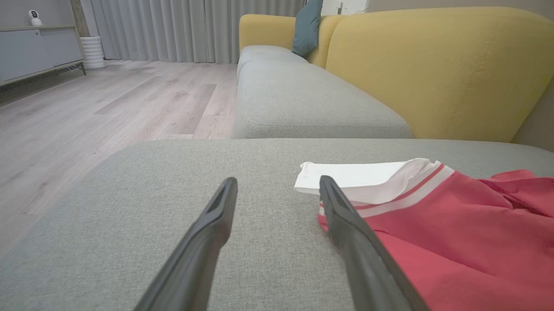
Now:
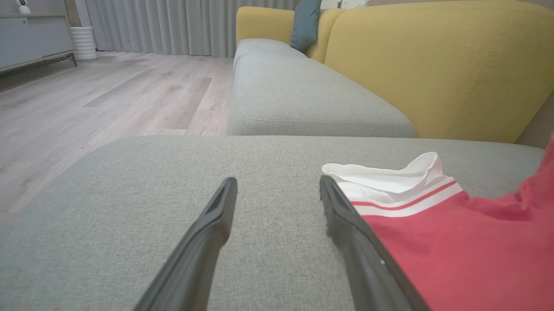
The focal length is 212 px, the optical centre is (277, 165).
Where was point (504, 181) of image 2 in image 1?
[489, 176]
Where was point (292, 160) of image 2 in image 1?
[293, 159]
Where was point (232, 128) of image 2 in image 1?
[238, 132]
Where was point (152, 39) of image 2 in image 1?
[158, 48]
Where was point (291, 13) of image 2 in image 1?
[293, 19]
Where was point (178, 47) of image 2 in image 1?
[182, 54]
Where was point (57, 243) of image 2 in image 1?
[93, 230]
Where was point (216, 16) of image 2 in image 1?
[220, 24]
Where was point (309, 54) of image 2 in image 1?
[310, 60]
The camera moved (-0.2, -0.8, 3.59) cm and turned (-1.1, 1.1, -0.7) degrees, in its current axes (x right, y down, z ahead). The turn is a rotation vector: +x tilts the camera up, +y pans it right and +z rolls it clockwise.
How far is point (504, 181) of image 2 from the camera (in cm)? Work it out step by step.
Same point in image 1: (489, 176)
Lens distortion: too large to triangulate
Estimated depth: about 31.0 cm
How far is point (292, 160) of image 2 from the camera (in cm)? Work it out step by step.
Same point in image 1: (293, 159)
Lens distortion: small
With the camera's turn undone = (293, 159) rotated by (1.1, -1.1, 0.7) degrees = (289, 155)
Disparity in y = 155 - 160 = -5 px, too small to triangulate
Estimated depth: about 32.1 cm
